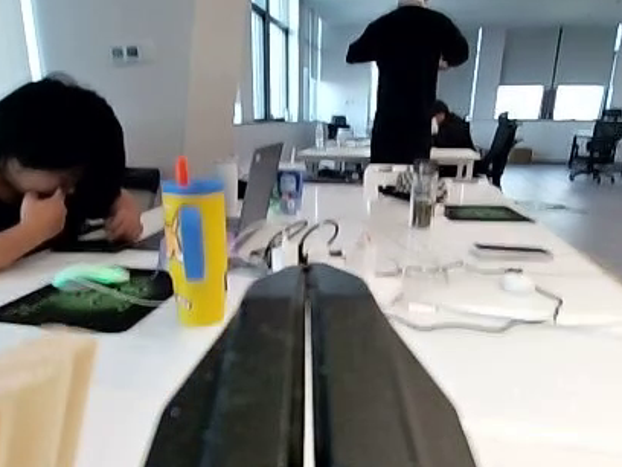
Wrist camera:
Query: How far does the camera sit from the spot at pixel (200, 373)? Answer in a sentence.
Result: The distance from the camera to the spot at pixel (200, 373) is 0.065 m.
Query: The spot at pixel (467, 307) vs the spot at pixel (20, 420): is the first one nearer the camera? Reply YES or NO.
Result: NO.
Query: Distance of the spot at pixel (115, 296) relative to the spot at pixel (467, 307)? Answer in a sentence.
Result: The spot at pixel (467, 307) and the spot at pixel (115, 296) are 0.576 m apart.
Query: From the camera, how far is the spot at pixel (192, 396)? Answer in a sentence.
Result: Looking through the camera, the spot at pixel (192, 396) is about 0.062 m away.
Query: The spot at pixel (497, 316) is less than 0.3 m from camera, true? Reply YES or NO.
Result: NO.
Query: How long would a straight line from the spot at pixel (20, 420) to the spot at pixel (497, 316) be? Answer in a sentence.
Result: From the spot at pixel (20, 420) to the spot at pixel (497, 316) it is 0.697 m.
